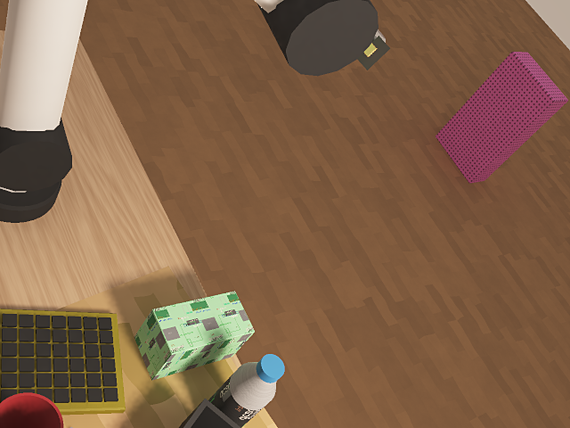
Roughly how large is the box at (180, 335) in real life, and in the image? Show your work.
Actual size: about 14.3 cm
Opposite edges: (139, 348), (247, 316)
Apparent size = sqrt((247 - 139)^2 + (348 - 316)^2) = 113 px
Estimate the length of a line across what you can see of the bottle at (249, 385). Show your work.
Actual size: about 5.2 cm
Opposite edges: (235, 371), (267, 403)
Apparent size = sqrt((267 - 235)^2 + (403 - 371)^2) = 45 px
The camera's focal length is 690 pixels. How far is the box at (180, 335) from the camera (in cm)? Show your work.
Depth = focal length * actual size / apparent size = 690 * 14.3 / 113 = 87.3 cm
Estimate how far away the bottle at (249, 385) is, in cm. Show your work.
Depth = focal length * actual size / apparent size = 690 * 5.2 / 45 = 79.7 cm
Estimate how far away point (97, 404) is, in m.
0.80
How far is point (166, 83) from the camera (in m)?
2.58
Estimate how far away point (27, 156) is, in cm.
82.7
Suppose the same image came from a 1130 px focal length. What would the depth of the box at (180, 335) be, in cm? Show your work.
Depth = focal length * actual size / apparent size = 1130 * 14.3 / 113 = 143.0 cm
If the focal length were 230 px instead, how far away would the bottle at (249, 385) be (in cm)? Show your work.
Depth = focal length * actual size / apparent size = 230 * 5.2 / 45 = 26.6 cm
